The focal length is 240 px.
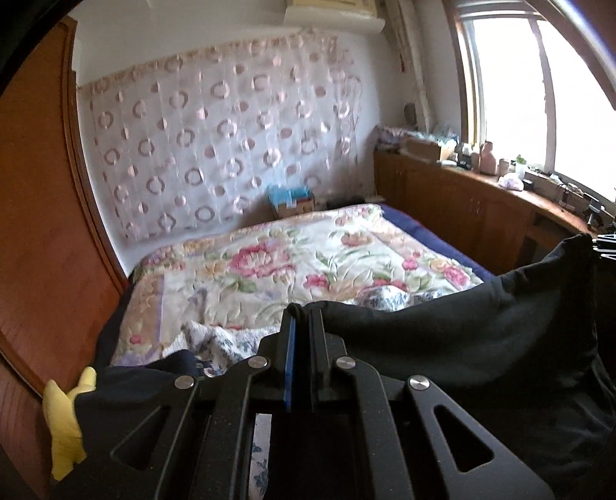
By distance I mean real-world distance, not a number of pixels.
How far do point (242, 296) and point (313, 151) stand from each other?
1.440 m

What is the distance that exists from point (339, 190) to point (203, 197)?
1.133 meters

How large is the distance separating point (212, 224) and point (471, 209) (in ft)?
6.100

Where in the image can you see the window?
(539, 89)

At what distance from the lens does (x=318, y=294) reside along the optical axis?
77.5cm

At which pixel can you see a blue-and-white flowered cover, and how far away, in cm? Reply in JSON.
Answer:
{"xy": [216, 340], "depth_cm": 56.1}

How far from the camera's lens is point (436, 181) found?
1390mm

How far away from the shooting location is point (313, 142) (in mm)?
1752

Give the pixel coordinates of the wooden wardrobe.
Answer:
[35,231]

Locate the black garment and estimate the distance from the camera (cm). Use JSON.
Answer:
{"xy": [443, 339], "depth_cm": 14.0}

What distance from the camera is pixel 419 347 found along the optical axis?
13.4cm

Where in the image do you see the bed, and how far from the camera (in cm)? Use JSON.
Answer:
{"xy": [293, 269], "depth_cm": 91.2}

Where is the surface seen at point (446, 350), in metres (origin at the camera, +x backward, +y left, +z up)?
(-0.135, -0.100, -0.063)

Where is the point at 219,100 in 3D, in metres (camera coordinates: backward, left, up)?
(-1.373, 0.591, 1.151)

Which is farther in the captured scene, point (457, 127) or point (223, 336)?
point (457, 127)

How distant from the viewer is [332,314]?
141 mm

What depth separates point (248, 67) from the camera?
1.303 metres

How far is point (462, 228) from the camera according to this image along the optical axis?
50.49 inches

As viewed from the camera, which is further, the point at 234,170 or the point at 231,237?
the point at 234,170

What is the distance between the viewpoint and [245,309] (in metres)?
0.737

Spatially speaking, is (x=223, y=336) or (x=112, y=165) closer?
(x=223, y=336)

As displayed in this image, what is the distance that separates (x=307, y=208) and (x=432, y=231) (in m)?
0.938
